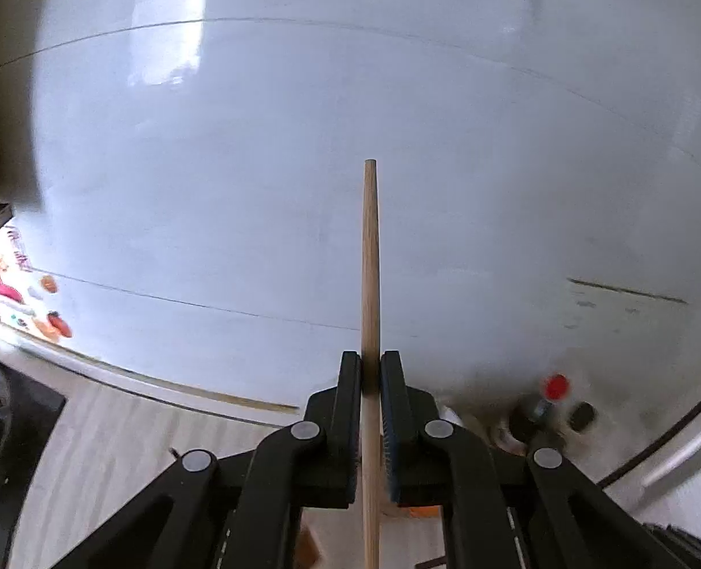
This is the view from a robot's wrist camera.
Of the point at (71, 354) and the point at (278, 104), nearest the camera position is the point at (278, 104).
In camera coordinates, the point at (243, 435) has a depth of 19 inches.
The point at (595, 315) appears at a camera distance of 14 inches.
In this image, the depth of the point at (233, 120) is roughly 9 inches.
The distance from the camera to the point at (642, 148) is 9 inches.
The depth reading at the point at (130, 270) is 13 inches.
